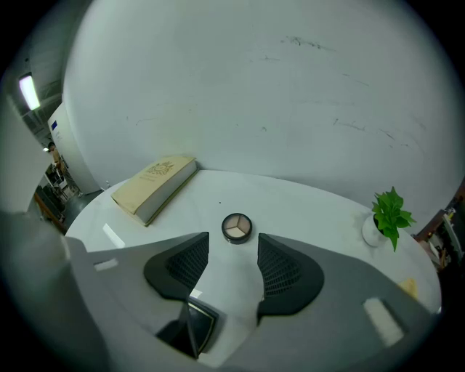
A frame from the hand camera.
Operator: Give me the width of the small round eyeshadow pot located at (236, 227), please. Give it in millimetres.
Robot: 47 millimetres
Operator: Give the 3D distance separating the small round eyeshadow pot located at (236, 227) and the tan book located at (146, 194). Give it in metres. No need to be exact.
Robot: 0.19 metres
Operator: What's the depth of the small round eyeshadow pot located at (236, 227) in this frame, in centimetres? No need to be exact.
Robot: 17 centimetres
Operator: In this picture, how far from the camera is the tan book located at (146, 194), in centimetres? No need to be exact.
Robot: 19 centimetres
